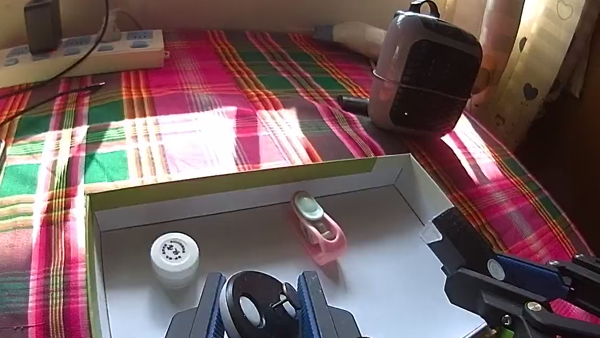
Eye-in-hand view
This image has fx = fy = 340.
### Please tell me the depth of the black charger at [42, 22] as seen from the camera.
29.5 cm from the camera.

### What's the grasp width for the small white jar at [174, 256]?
2.7 cm wide.

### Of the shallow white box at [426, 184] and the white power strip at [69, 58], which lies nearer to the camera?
That's the shallow white box.

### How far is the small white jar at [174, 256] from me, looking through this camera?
I'd say 17.8 cm.

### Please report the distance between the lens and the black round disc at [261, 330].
Maybe 9.8 cm.

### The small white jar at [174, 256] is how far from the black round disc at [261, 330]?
9.3 cm

